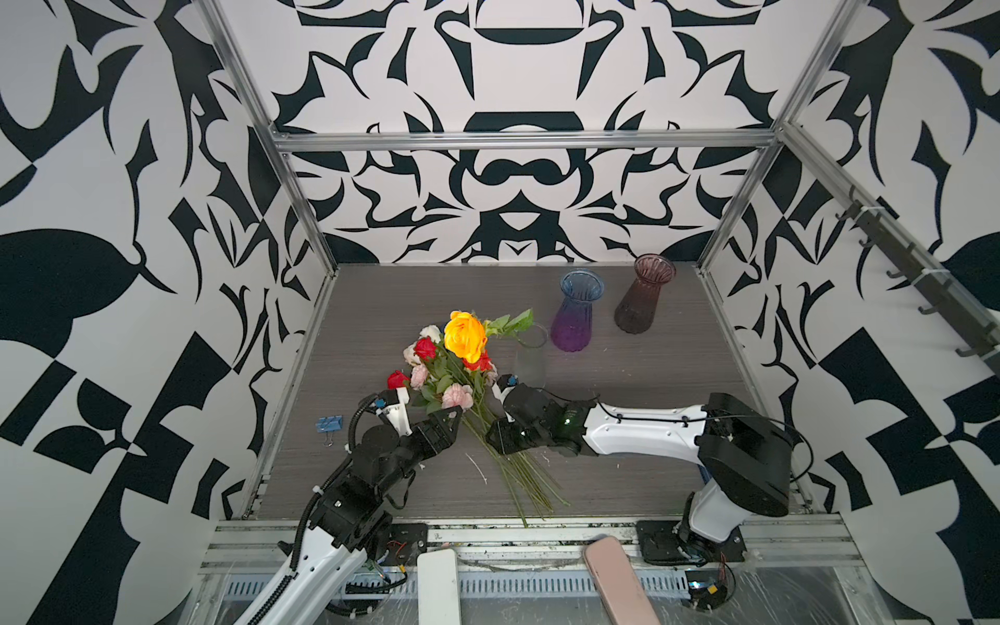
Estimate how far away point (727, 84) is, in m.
0.885
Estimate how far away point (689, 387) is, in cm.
97.3
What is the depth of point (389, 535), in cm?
68.8
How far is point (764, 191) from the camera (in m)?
1.025
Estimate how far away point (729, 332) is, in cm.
114.0
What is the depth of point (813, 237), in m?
0.852
